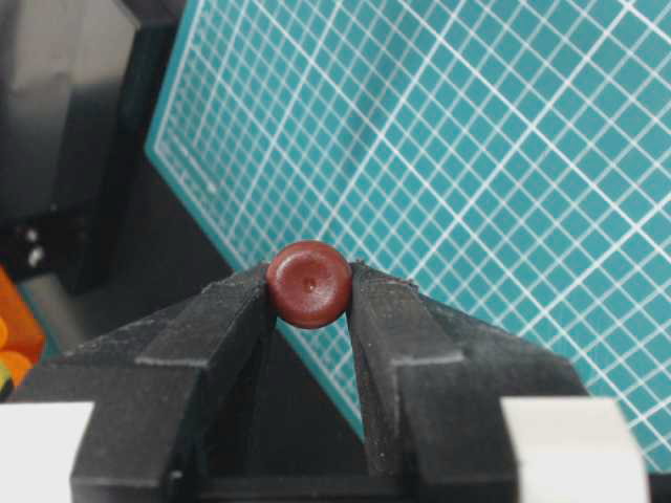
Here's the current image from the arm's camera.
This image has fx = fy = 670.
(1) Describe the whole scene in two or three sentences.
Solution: Two dark gripper fingers reach in from the bottom of the view and hold a small, round, reddish-brown object between their tips. Behind them is a teal surface marked with a grid of white lines, lying at an angle on a black surface. Dark, blurry equipment is at the upper left, and part of something orange and yellow shows at the left edge.
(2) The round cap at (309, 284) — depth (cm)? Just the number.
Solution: 14.0
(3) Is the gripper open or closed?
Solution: Closed on a small object
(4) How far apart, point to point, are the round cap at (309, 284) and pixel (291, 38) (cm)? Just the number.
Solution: 20.2
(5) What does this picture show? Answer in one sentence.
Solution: A gripper with dark fingers is holding a small, round, reddish-brown object above a teal mat with a white grid.
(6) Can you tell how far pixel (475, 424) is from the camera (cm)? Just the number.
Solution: 6.8
